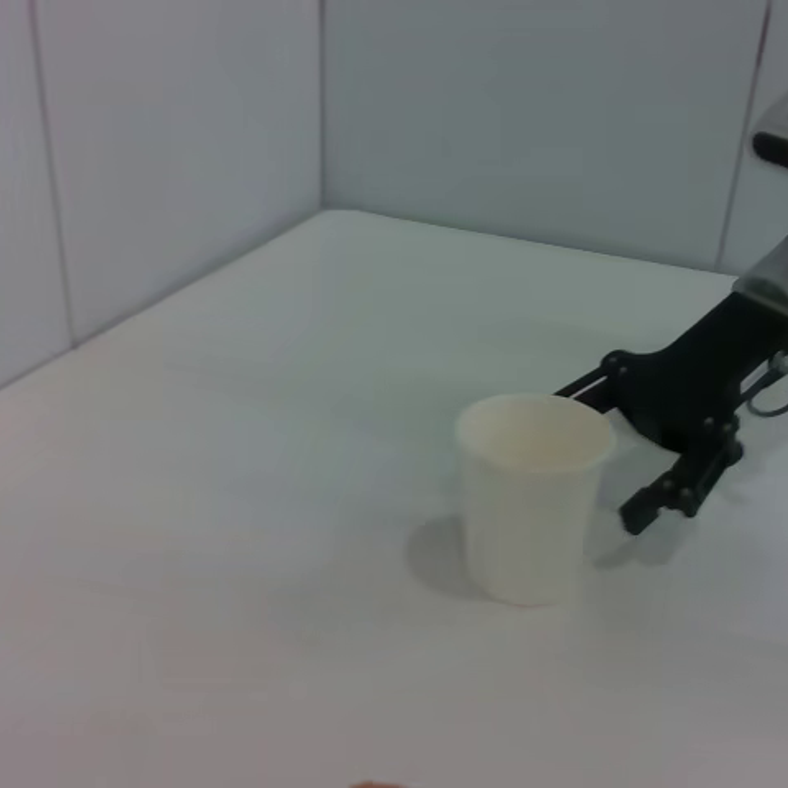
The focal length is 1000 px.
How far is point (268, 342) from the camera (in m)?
0.71
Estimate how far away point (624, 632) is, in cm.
46.2
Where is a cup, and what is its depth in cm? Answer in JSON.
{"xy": [534, 450], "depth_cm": 47.8}
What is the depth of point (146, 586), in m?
0.46
